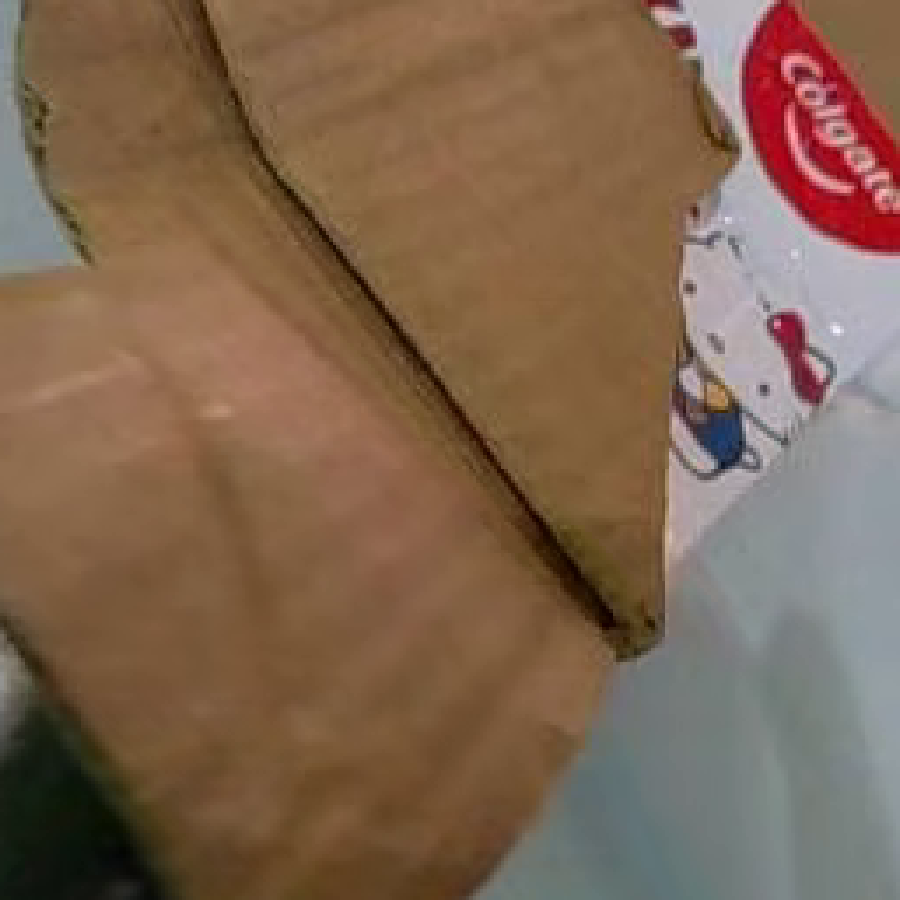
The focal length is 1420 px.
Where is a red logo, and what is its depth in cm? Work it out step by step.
Location: (828, 152)
Edge pixels: (750, 43), (899, 251)
Apparent size = √((899 − 750)² + (251 − 43)²) = 256 px
Real size ≈ 3.0 cm
Depth = focal length × real size ÷ apparent size = 1420 × 3.0 ÷ 256 = 16.6 cm
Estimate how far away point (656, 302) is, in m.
0.126
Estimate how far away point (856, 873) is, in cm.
14.5
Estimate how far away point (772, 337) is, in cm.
14.8
